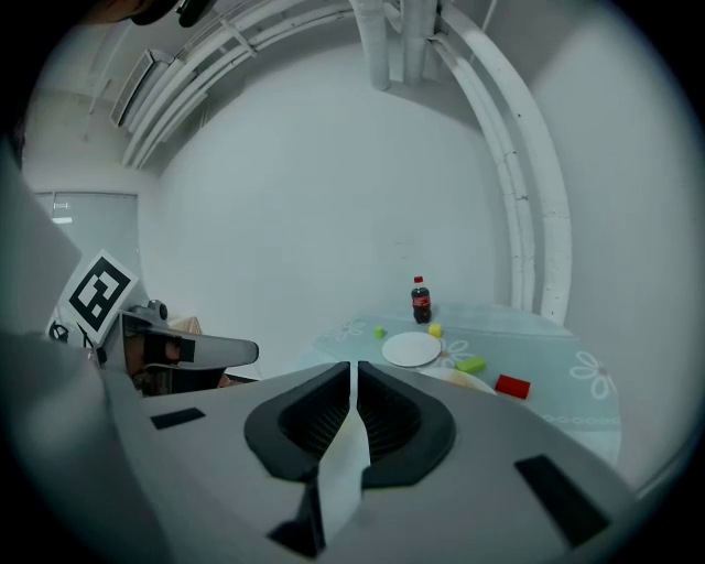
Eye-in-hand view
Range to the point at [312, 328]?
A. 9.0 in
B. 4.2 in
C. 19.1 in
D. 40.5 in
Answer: D
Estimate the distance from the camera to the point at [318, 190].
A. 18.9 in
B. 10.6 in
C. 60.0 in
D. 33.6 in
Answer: D
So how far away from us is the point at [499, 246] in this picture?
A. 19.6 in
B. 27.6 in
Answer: B
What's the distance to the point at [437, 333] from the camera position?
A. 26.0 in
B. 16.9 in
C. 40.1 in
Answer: B
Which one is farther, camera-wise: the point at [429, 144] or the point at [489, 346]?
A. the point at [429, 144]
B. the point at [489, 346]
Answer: A
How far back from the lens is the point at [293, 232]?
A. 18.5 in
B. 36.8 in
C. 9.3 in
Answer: B
